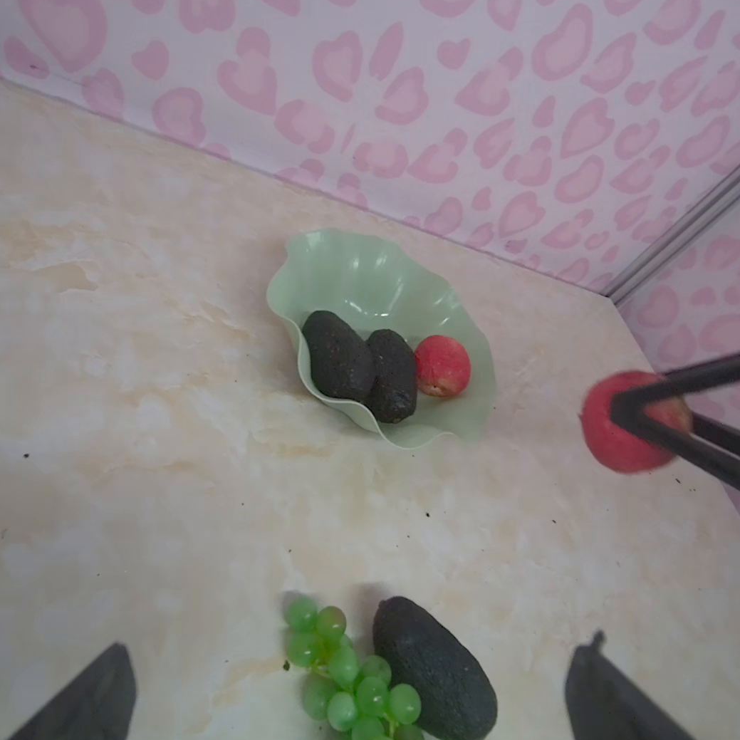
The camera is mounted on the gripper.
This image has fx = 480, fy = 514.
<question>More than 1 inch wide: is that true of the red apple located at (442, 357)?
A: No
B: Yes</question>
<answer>B</answer>
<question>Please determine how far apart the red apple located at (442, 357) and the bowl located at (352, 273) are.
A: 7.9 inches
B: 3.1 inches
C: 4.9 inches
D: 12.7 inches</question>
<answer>C</answer>
